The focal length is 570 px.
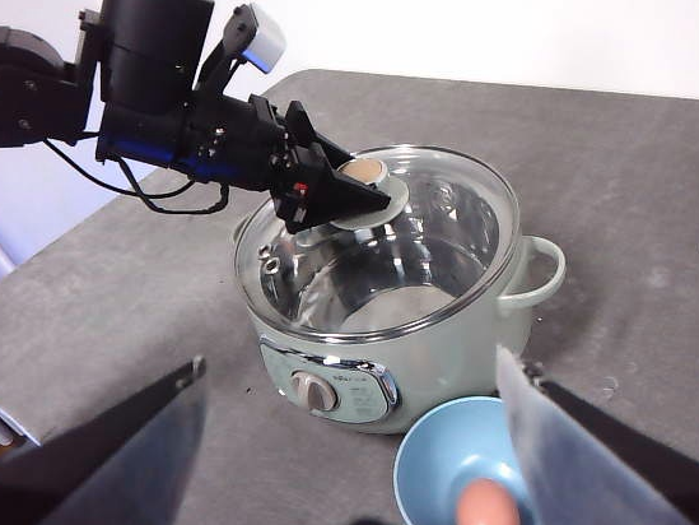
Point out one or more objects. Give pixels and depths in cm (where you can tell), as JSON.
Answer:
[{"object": "plate", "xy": [433, 469], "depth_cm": 42.8}, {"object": "steamer", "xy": [386, 329]}, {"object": "egg", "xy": [490, 519], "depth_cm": 37.9}]

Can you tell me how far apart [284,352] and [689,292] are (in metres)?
0.368

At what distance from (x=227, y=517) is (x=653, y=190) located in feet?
1.770

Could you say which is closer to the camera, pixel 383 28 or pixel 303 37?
pixel 383 28

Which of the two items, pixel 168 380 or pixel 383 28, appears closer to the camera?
pixel 168 380

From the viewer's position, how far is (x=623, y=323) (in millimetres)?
511

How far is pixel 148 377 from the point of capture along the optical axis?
607 mm

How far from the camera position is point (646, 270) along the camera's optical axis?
54.8cm

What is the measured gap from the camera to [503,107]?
2.727 ft

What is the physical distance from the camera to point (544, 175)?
692 millimetres

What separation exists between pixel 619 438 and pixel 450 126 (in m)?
0.779

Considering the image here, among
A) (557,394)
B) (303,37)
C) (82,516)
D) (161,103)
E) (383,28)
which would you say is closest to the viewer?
(82,516)

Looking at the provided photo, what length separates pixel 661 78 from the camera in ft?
2.444

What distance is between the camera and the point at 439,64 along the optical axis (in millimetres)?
946

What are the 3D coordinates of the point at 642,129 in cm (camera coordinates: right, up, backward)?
(36.3, 16.5, -70.9)

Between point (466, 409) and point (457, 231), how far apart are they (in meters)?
0.167

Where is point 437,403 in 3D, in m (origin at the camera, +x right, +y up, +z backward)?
(0.067, -0.107, -0.435)

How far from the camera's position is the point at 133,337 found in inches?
25.98
